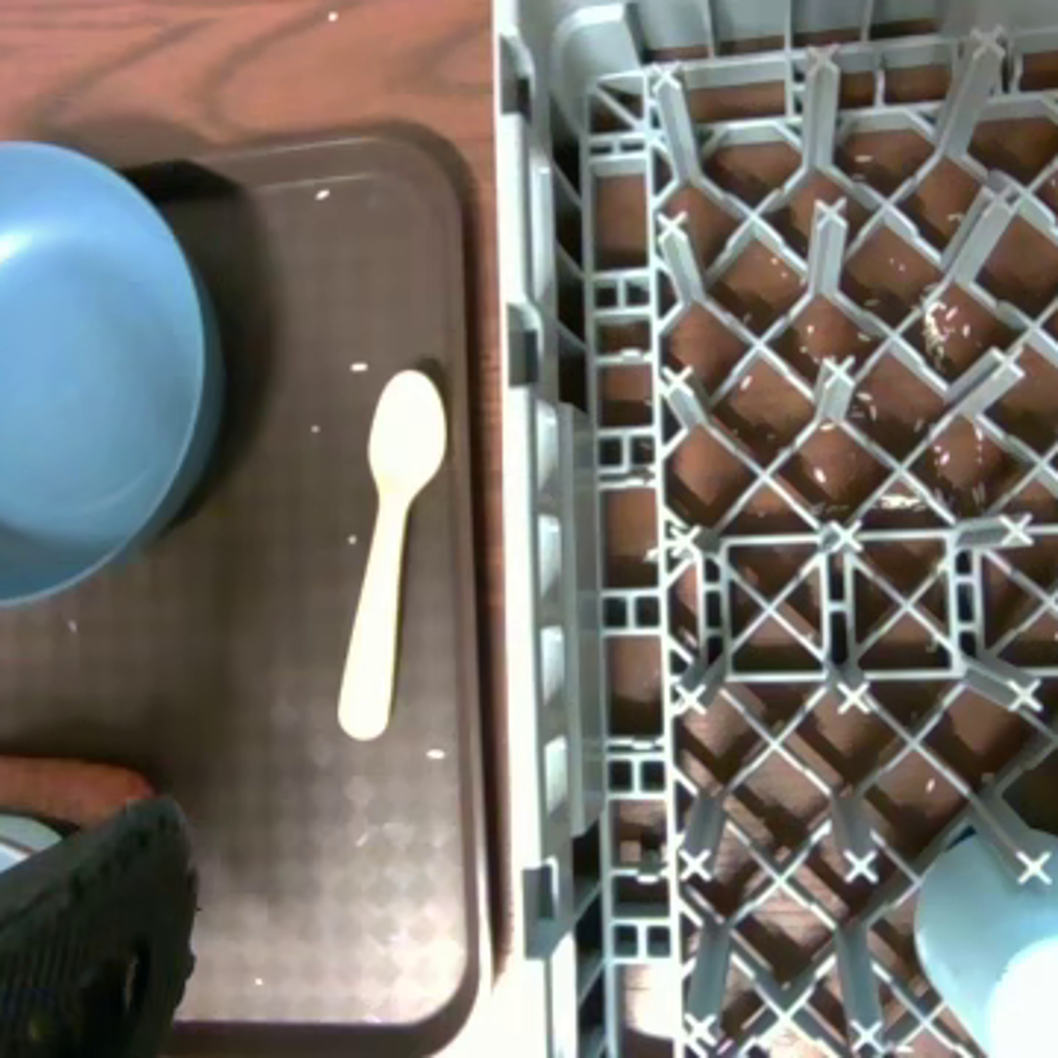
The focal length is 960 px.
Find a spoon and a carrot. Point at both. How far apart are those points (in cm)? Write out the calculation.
Spoon: at (412, 421), depth ≈ 41.6 cm
Carrot: at (51, 789), depth ≈ 42.1 cm
Gap in the image plane ≈ 23.0 cm
Depth gap = 42.1 − 41.6 = 0.5 cm
Straight-line distance = √(gap in the image plane² + depth gap²) = √(23.0² + 0.5²) = 23.0 cm
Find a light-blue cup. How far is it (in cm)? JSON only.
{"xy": [7, 362], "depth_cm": 45.4}
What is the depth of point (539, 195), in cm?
34.7
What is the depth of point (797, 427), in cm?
39.7
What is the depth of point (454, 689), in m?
0.415
